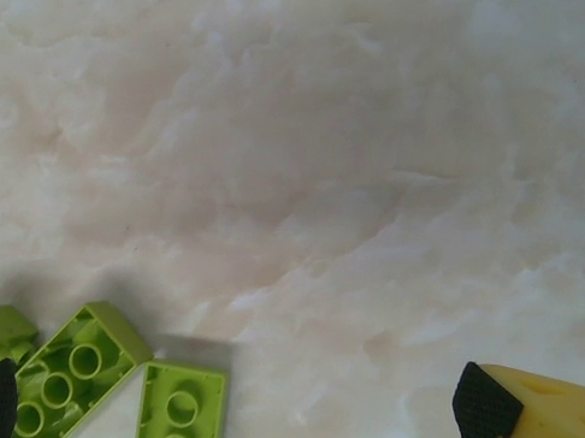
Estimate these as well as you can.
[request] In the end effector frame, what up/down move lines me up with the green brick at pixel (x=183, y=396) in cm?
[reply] 7 centimetres down
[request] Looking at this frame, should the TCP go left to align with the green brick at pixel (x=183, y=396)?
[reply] yes
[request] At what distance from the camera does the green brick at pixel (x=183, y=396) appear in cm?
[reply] roughly 18 centimetres
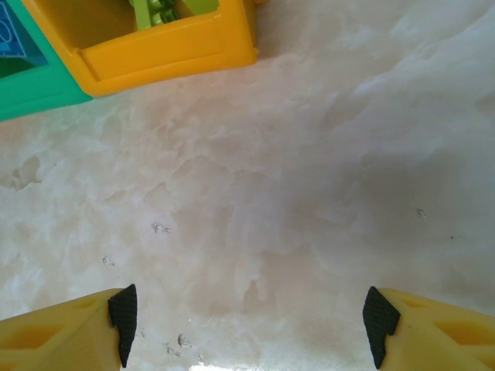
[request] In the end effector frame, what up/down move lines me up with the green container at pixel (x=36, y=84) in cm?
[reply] 5 centimetres up
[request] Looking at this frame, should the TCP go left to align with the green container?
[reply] yes
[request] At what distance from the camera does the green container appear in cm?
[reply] roughly 21 centimetres
